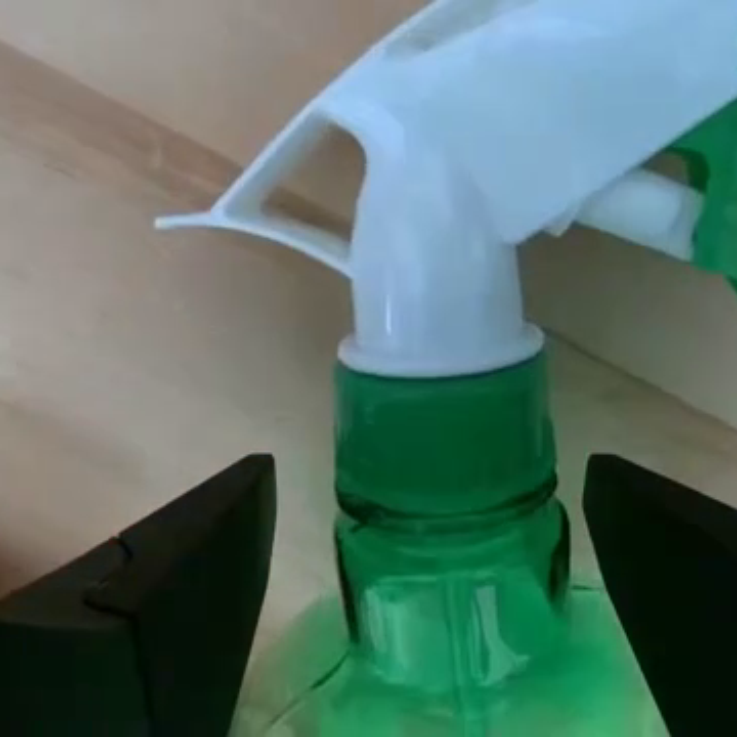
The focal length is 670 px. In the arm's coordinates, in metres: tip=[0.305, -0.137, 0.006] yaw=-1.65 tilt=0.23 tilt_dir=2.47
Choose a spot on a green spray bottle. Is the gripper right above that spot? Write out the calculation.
Green spray bottle: at (437, 492)
Going straight down, the gripper lands at: (437, 490)
Error right in the picture ≈ 0.001 m
Error up in the picture ≈ 0.016 m
Picture right, in the arm's axes = (cos(yaw), sin(yaw)) = (cos(-1.65), sin(-1.65)) = (-0.079, -0.997)
Picture up, in the arm's axes = (-sin(yaw), cos(yaw)) = (0.997, -0.079)
Move = error right · picture right + error up · picture up = 0.001 · (-0.079, -0.997) + 0.016 · (0.997, -0.079) = (0.016, -0.002) m
Target = tip + move = (0.305, -0.137) + (0.016, -0.002) = (0.321, -0.139) m
Length of the move = √(0.016² + (-0.002)²) = 0.016 m
Lined up (within 0.02 m)? 0.016 < 0.02, so yes
